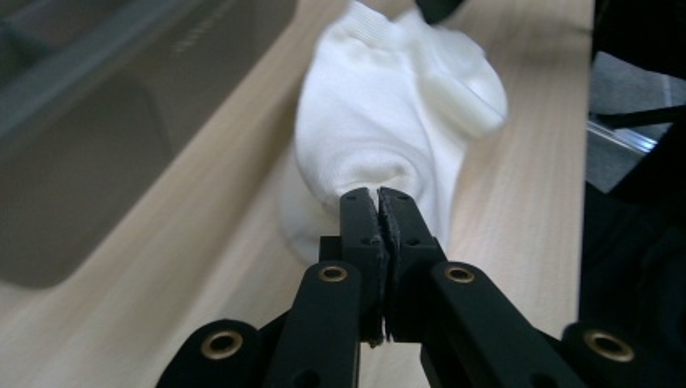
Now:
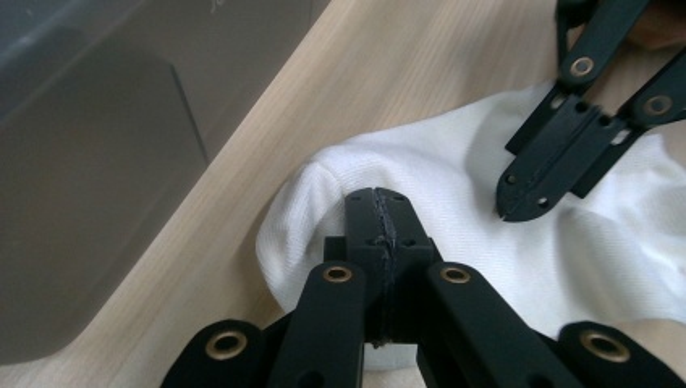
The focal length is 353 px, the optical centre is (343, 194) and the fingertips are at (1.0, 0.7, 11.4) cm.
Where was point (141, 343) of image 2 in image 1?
[119, 282]
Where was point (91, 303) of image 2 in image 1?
[83, 250]
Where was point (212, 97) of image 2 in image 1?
[178, 108]
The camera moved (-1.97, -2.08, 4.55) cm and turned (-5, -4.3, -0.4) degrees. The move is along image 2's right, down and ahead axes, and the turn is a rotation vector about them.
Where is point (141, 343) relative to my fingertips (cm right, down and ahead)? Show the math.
In image 1: (119, 282)
Lens distortion: small
Corrected for the turn = (119, 282) rotated by (5, 4.3, 0.4) degrees = (157, 246)
Disparity in y = 246 - 343 = -97 px
Pixels from centre = 246 - 194 = 52 px
Depth = (focal length * move down - pixels from centre * move ahead) / disparity = (353 * (-2.08) - 52 * 4.55) / (-97) = (-734.24 - 236.6) / (-97) = -970.84 / (-97) = 10.0 cm
Right of the camera = (x - centre x) * depth / focal length = (141 - 343) * 10.0 / 353 = -5.7 cm
Down from the camera = (y - centre y) * depth / focal length = (343 - 194) * 10.0 / 353 = 4.2 cm
From the fingertips = (right, down, depth) - fingertips = (-5.7, 4.2, 10.0) - (1.0, 0.7, 11.4) = (-6.7, 3.5, -1.4) cm
Would the fingertips close on that exact spot? no
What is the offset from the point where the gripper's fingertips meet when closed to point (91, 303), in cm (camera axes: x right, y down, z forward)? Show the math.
In image 1: (83, 250)
Lens distortion: small
Corrected for the turn = (83, 250) rotated by (5, 4.3, 0.4) degrees = (124, 215)
Disparity in y = 215 - 303 = -88 px
Pixels from centre = 215 - 194 = 21 px
Depth = (focal length * move down - pixels from centre * move ahead) / disparity = (353 * (-2.08) - 21 * 4.55) / (-88) = (-734.24 - 95.55) / (-88) = -829.79 / (-88) = 9.4 cm
Right of the camera = (x - centre x) * depth / focal length = (91 - 343) * 9.4 / 353 = -6.7 cm
Down from the camera = (y - centre y) * depth / focal length = (303 - 194) * 9.4 / 353 = 2.9 cm
From the fingertips = (right, down, depth) - fingertips = (-6.7, 2.9, 9.4) - (1.0, 0.7, 11.4) = (-7.7, 2.2, -2.0) cm
Would the fingertips close on that exact spot? no
